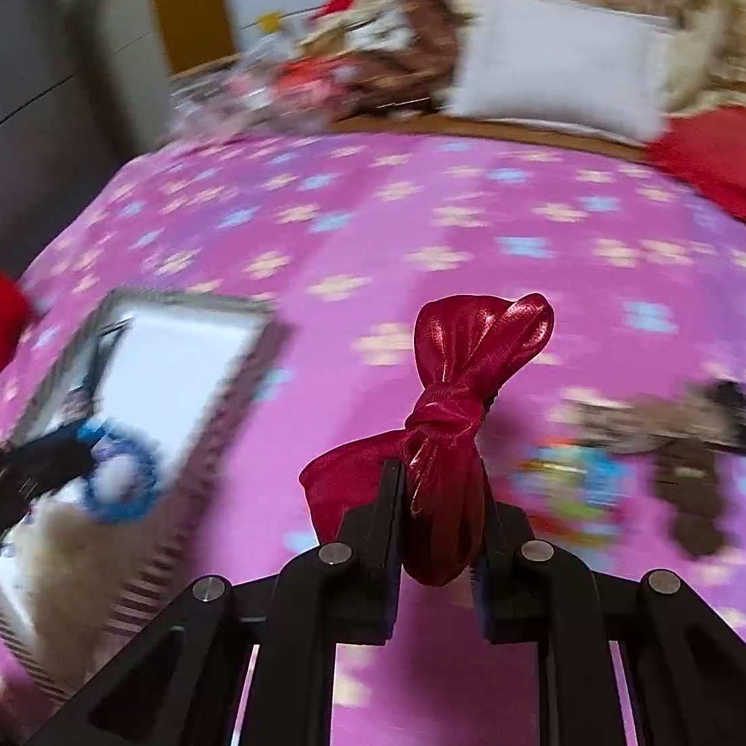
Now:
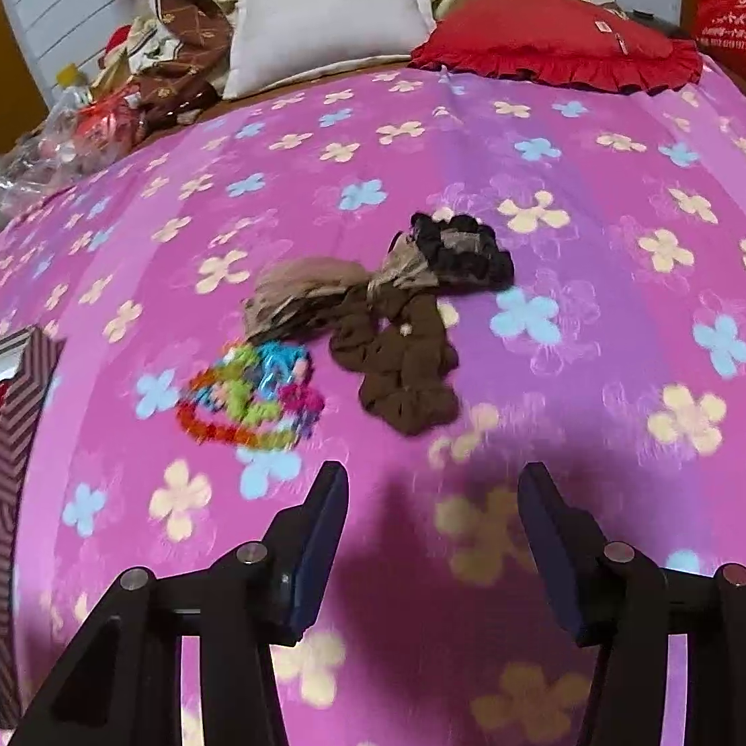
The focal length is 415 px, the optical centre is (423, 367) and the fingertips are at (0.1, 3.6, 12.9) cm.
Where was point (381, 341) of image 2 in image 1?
[678, 477]
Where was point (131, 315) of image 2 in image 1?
[397, 343]
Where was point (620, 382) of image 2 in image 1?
out of view
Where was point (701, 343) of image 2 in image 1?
out of view
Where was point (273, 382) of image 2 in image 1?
[602, 491]
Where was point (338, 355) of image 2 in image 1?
[659, 486]
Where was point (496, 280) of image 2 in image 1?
out of view
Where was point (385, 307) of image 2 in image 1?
[680, 447]
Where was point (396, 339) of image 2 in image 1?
[690, 480]
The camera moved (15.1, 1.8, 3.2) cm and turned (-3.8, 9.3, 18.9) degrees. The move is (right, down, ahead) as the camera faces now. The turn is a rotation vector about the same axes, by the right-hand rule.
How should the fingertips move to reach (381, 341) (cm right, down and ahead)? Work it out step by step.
Same point in image 1: (678, 477)
Lens distortion: too large to triangulate
Estimated depth ≈ 19.1 cm
Right of the camera = (x - centre x) · depth / focal length = (381 - 423) · 19.1 / 415 = -1.9 cm
Down from the camera = (y - centre y) · depth / focal length = (341 - 367) · 19.1 / 415 = -1.2 cm
Offset = (right, down, depth) - fingertips = (-1.9, -1.2, 19.1) - (0.1, 3.6, 12.9) = (-2.0, -4.8, 6.2) cm
Between the fingers? no
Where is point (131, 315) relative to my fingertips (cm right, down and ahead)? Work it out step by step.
Same point in image 1: (397, 343)
Lens distortion: too large to triangulate
Estimated depth ≈ 25.8 cm
Right of the camera ≈ -22.3 cm
Down from the camera ≈ -4.0 cm
Offset = (right, down, depth) - fingertips = (-22.3, -4.0, 25.8) - (0.1, 3.6, 12.9) = (-22.4, -7.6, 12.9) cm
Between the fingers? no
